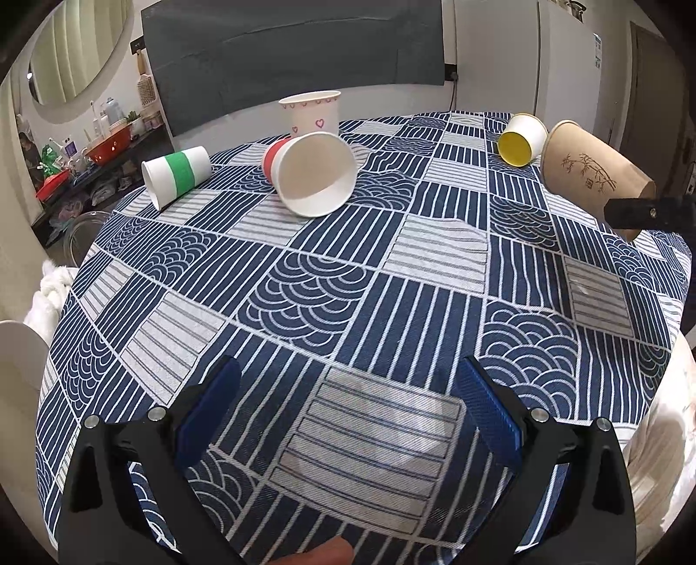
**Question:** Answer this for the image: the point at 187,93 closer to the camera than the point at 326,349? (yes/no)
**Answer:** No.

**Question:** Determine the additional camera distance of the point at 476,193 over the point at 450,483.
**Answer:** 6.1 in.

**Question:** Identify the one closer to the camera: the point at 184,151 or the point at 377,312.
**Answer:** The point at 377,312.

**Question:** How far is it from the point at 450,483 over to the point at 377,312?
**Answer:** 4.1 in.

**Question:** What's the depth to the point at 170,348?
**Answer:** 5.9 in.

